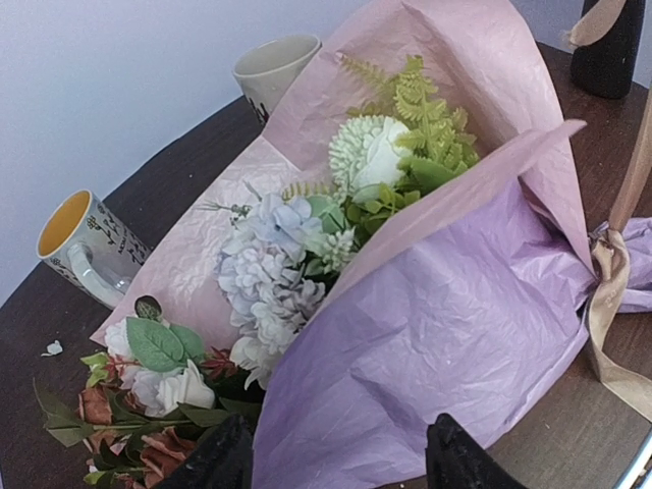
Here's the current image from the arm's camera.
[request] Is the small pale scrap found on the right side of the jaws from the camera's view? Answer yes or no.
[reply] No.
[request] Is the cream mug located at <87, 245> found on the right side of the jaws from the camera's view? Answer yes or no.
[reply] No.
[request] What's the depth of the cream mug located at <87, 245> in this frame?
[reply] About 26.3 cm from the camera.
[request] Give the depth of the small pale scrap relative to the camera.
[reply] Depth: 32.7 cm.
